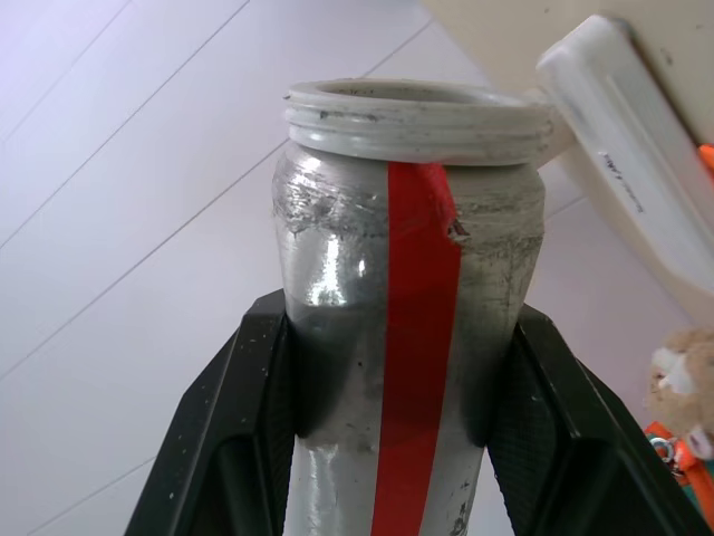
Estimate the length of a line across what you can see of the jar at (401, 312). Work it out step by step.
True span: about 3.8 cm
Edge pixels: (287, 303), (515, 321)
Span in pixels = sqrt((515 - 287)^2 + (321 - 303)^2) = 229 px
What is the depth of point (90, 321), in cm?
76.8
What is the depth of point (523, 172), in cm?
6.7
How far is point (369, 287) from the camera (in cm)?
6.4
